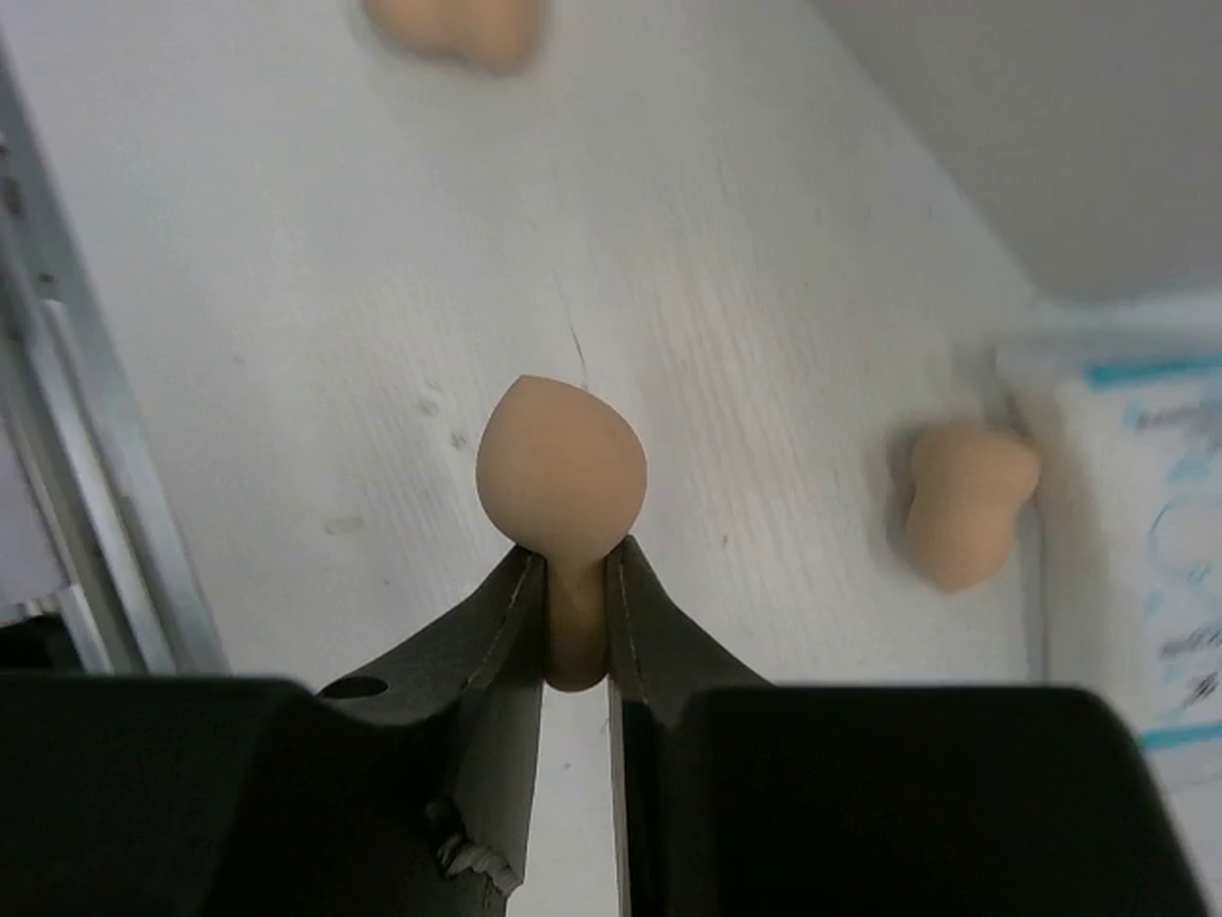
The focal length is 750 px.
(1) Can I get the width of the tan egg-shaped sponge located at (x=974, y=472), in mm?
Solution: About 34mm.
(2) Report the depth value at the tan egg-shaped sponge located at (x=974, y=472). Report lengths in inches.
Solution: About 10.3in.
